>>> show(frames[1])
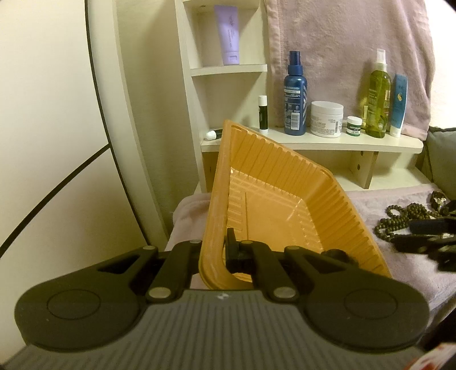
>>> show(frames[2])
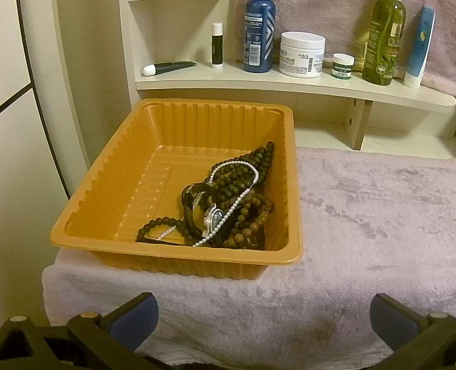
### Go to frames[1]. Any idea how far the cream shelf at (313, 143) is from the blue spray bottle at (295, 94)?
About 3.4 in

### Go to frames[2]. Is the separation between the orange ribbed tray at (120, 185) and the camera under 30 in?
Yep

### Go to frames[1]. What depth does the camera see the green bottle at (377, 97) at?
About 11.9 in

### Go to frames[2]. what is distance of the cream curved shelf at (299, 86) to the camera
About 16.5 in

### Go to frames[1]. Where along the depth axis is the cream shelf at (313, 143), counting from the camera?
About 13.1 in

